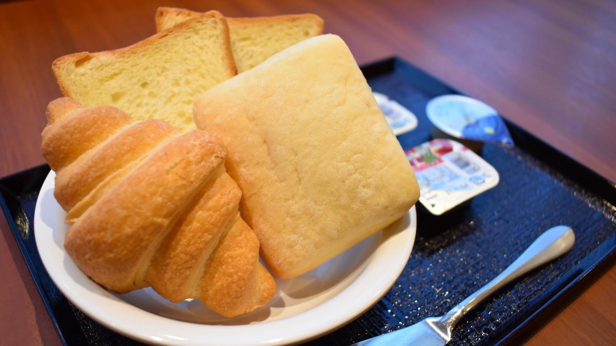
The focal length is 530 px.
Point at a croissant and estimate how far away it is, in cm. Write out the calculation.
Location: (152, 208)
Edges: (46, 116), (263, 304)
Span in the image = √((263 - 46)² + (304 - 116)²) = 287 px
Physical span ≈ 10.7 cm
Distance from the camera = focal length · physical span / span in the image = 530 · 10.7 / 287 = 19.8 cm
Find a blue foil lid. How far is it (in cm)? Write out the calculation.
Location: (467, 119)
Edges: (427, 105), (510, 135)
Span in the image = √((510 - 427)² + (135 - 105)²) = 88 px
Physical span ≈ 6.2 cm
Distance from the camera = focal length · physical span / span in the image = 530 · 6.2 / 88 = 37.3 cm
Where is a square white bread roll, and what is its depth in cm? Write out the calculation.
Location: (308, 154)
Edges: (271, 57), (345, 248)
Span in the image = √((345 - 271)² + (248 - 57)²) = 205 px
Physical span ≈ 8.6 cm
Distance from the camera = focal length · physical span / span in the image = 530 · 8.6 / 205 = 22.2 cm
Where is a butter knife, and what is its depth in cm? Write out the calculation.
Location: (449, 319)
Edges: (359, 345), (573, 234)
Span in the image = √((573 - 359)² + (345 - 234)²) = 241 px
Physical span ≈ 11.4 cm
Distance from the camera = focal length · physical span / span in the image = 530 · 11.4 / 241 = 25.1 cm
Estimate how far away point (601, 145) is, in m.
0.371
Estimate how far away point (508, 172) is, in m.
0.339
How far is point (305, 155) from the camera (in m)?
0.220
